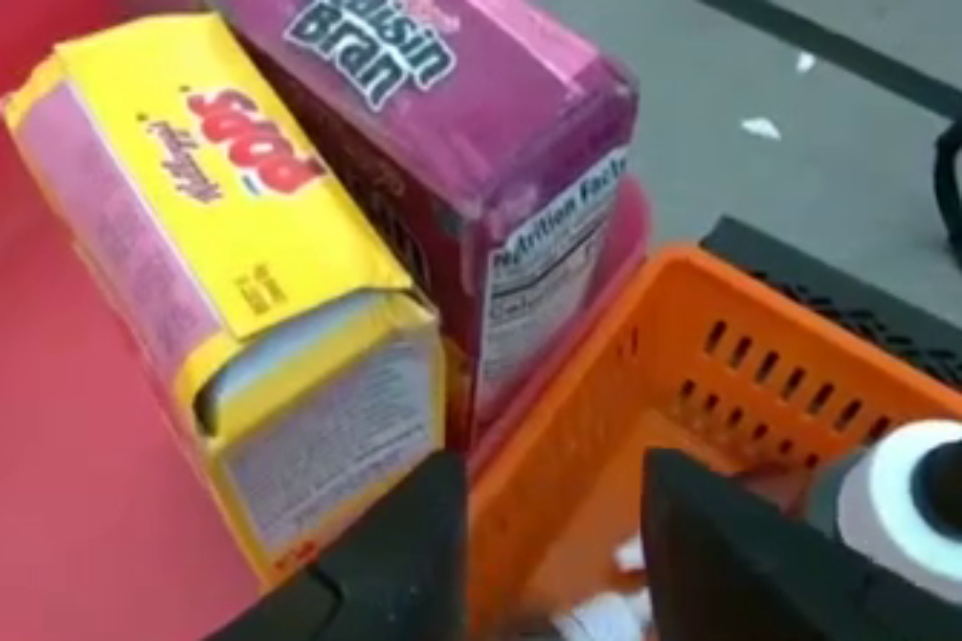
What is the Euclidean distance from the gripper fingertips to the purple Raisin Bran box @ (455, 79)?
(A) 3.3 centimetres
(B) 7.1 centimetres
(B)
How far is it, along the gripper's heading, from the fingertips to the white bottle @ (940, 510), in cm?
2.4 centimetres.
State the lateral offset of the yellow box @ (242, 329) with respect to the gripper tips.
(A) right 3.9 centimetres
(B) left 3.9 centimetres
(B)
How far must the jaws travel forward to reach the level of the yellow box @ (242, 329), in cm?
1.6 centimetres.
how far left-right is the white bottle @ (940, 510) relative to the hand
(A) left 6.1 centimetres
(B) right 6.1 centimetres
(B)
